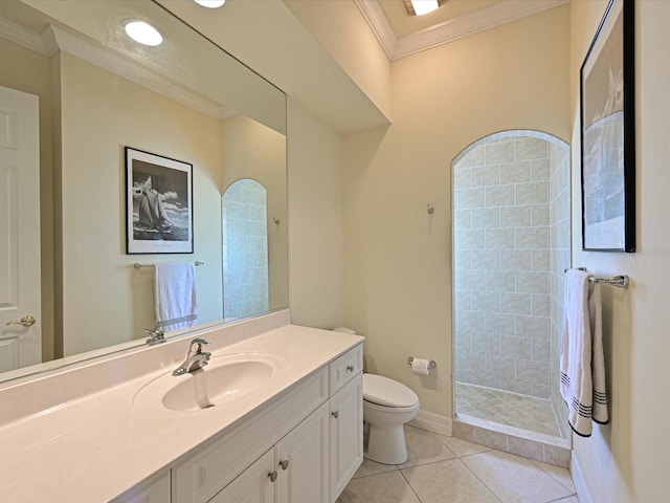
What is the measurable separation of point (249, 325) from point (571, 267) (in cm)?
190

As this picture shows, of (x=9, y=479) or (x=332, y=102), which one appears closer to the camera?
(x=9, y=479)

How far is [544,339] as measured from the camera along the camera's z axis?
8.65 feet

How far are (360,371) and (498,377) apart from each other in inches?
73.9

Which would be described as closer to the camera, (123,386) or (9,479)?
(9,479)

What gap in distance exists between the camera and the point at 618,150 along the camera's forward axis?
97 cm

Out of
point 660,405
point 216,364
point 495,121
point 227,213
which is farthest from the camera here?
point 495,121

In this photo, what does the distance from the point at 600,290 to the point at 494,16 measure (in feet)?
6.08

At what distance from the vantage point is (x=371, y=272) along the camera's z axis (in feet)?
8.06

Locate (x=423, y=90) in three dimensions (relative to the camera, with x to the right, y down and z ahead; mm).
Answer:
(654, -1188, 2223)

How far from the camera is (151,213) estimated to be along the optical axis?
4.15ft

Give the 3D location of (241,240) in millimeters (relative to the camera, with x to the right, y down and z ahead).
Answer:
(-536, -63, 1721)

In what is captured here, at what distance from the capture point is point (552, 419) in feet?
7.52

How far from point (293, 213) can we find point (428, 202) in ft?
3.22

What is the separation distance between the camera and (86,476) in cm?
63

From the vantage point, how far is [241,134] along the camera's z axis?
5.52 feet

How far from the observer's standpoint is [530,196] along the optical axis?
2.71 meters

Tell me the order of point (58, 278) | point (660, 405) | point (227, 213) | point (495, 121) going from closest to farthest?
point (660, 405) < point (58, 278) < point (227, 213) < point (495, 121)

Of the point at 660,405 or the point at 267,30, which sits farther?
the point at 267,30

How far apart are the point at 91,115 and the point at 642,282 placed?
6.14ft

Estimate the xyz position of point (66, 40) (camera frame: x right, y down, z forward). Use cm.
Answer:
(-93, -73, 104)

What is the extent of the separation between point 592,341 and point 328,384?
1046 millimetres

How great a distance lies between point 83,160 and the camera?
3.49 ft
